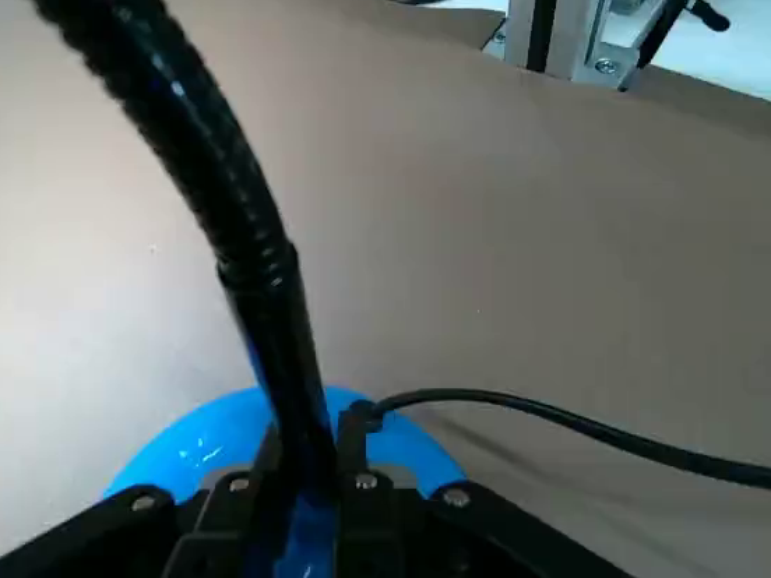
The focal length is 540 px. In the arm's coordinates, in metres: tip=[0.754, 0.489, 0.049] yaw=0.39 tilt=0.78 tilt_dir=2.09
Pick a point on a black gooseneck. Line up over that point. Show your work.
Black gooseneck: at (189, 131)
Spot straight below the gripper: (321, 434)
Gap right in the picture: about 0.007 m (as if seen from straight overhead; perspective puts the point's pixel left of the landing spot)
Gap up in the picture: about -0.006 m (as if seen from straight overhead; perspective puts the point's pixel above the landing spot)
Picture right, in the arm's axes = (cos(yaw), sin(yaw)) = (cos(0.39), sin(0.39)) = (0.925, 0.380)
Picture up, in the arm's axes = (-sin(yaw), cos(yaw)) = (-0.380, 0.925)
Move = gap right * picture right + gap up * picture up = 0.007 * (0.925, 0.380) + (-0.006) * (-0.380, 0.925) = (0.009, -0.003) m
Target = tip + move = (0.754, 0.489) + (0.009, -0.003) = (0.763, 0.486) m
Distance to move = sqrt(0.009^2 + (-0.003)^2) = 0.009 m
Already lined up (within 0.02 m)? 0.009 < 0.02, so yes
